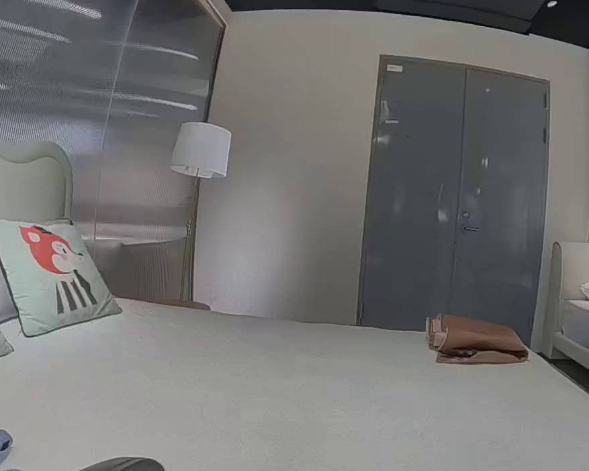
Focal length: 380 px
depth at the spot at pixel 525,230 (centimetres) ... 262.9
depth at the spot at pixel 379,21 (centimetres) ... 290.0
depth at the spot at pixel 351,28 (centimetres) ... 295.1
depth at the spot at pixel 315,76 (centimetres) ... 300.5
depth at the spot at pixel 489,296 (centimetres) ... 269.2
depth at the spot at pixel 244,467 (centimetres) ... 46.3
